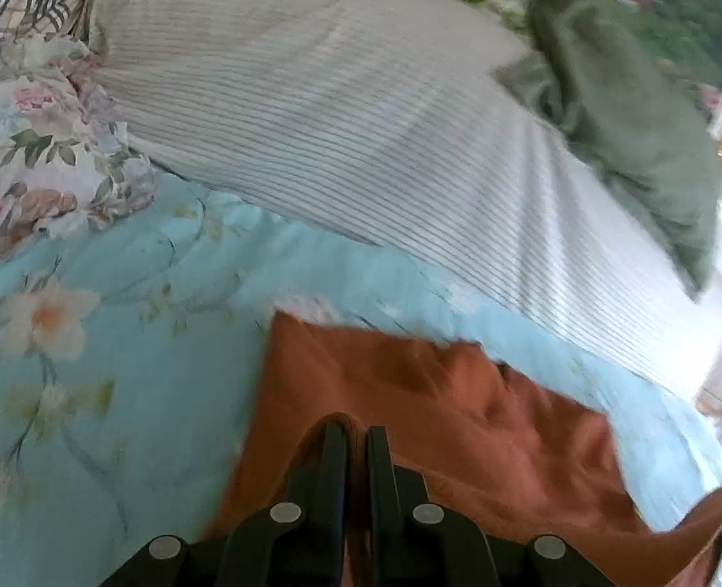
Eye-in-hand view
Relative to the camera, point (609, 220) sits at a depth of 55.7 cm.
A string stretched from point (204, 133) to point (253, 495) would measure 44.2 cm.
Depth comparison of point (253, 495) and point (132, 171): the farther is point (132, 171).
